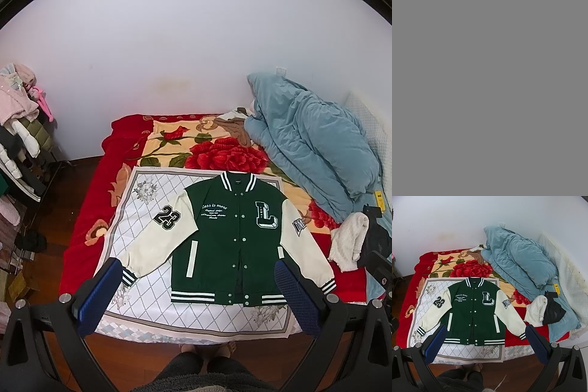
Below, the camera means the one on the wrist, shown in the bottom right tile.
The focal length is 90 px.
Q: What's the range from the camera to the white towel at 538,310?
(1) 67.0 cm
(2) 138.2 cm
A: 1
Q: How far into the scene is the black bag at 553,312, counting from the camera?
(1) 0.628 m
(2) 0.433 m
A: 1
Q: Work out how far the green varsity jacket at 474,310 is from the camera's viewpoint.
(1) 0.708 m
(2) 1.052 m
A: 1
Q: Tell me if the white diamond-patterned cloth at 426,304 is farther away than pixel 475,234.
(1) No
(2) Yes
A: 1
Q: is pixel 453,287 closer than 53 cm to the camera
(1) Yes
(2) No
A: 2
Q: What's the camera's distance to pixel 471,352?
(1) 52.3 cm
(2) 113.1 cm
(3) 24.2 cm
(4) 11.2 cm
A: 1
